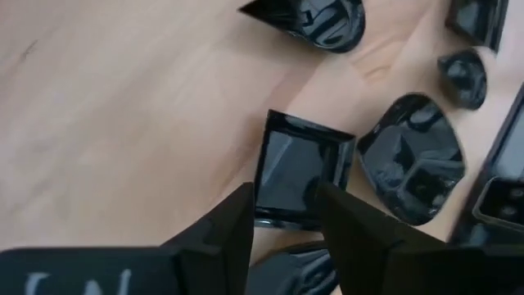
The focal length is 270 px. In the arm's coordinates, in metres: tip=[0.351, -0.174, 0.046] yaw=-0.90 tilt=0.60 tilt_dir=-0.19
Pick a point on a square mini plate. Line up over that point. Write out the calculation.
Square mini plate: pixel (306, 151)
Where the gripper would land: (242, 185)
Gap right in the image ≈ 0.036 m
Gap up in the image ≈ 0.020 m
Image right, in the arm's axes = (cos(yaw), sin(yaw)) = (cos(-0.90), sin(-0.90)) = (0.622, -0.783)
Image up, in the arm's axes = (-sin(yaw), cos(yaw)) = (0.783, 0.622)
Move = gap right × image right + gap up × image up = 0.036 × (0.622, -0.783) + 0.020 × (0.783, 0.622) = (0.038, -0.016) m
Target = tip + move = (0.351, -0.174) + (0.038, -0.016) = (0.389, -0.190) m
Length of the move = √(0.038² + (-0.016)²) = 0.041 m
Lined up before moving (within 0.02 m)? 0.041 ≥ 0.02, so no
